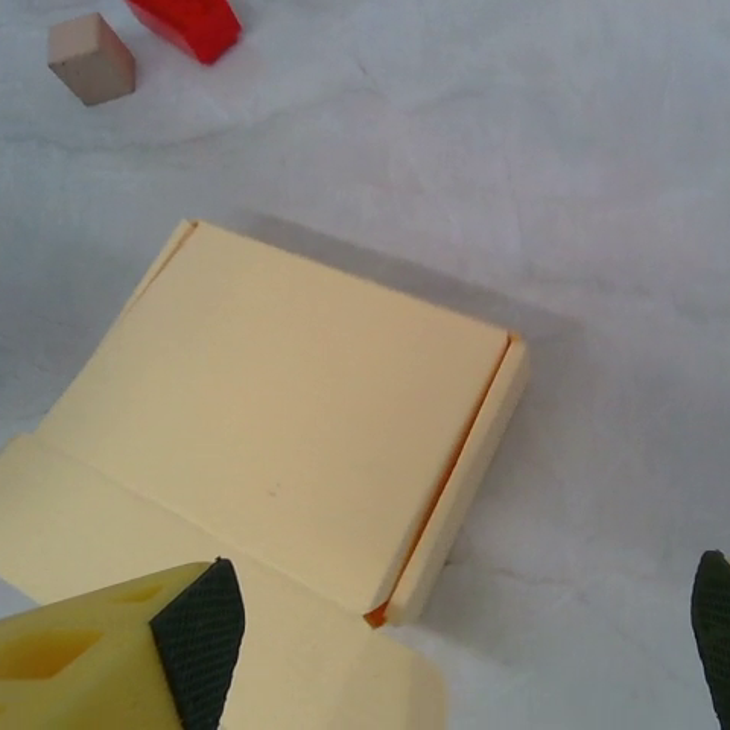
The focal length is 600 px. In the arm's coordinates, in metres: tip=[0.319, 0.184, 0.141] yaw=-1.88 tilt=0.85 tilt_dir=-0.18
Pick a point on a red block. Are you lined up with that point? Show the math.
Red block: pixel (201, 29)
Where the gripper would land if it went straight down: (519, 601)
Offset right in the picture ≈ -0.157 m
Offset up in the picture ≈ 0.287 m
Picture right, in the arm's axes = (cos(yaw), sin(yaw)) = (cos(-1.88), sin(-1.88)) = (-0.304, -0.953)
Picture up, in the arm's axes = (-sin(yaw), cos(yaw)) = (0.953, -0.304)
Move = offset right × picture right + offset up × picture up = -0.157 × (-0.304, -0.953) + 0.287 × (0.953, -0.304) = (0.321, 0.062) m
Goal = tip + move = (0.319, 0.184) + (0.321, 0.062) = (0.640, 0.246) m
Length of the move = √(0.321² + 0.062²) = 0.327 m
Lined up (within 0.02 m)? 0.327 ≥ 0.02, so no
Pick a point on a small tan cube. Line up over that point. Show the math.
Small tan cube: pixel (90, 60)
Where the gripper would land if it went straight down: (519, 601)
Offset right in the picture ≈ -0.214 m
Offset up in the picture ≈ 0.269 m
Picture right, in the arm's axes = (cos(yaw), sin(yaw)) = (cos(-1.88), sin(-1.88)) = (-0.304, -0.953)
Picture up, in the arm's axes = (-sin(yaw), cos(yaw)) = (0.953, -0.304)
Move = offset right × picture right + offset up × picture up = -0.214 × (-0.304, -0.953) + 0.269 × (0.953, -0.304) = (0.321, 0.122) m
Goal = tip + move = (0.319, 0.184) + (0.321, 0.122) = (0.640, 0.306) m
Length of the move = √(0.321² + 0.122²) = 0.343 m
Lined up to begin with (within 0.02 m)? 0.343 ≥ 0.02, so no
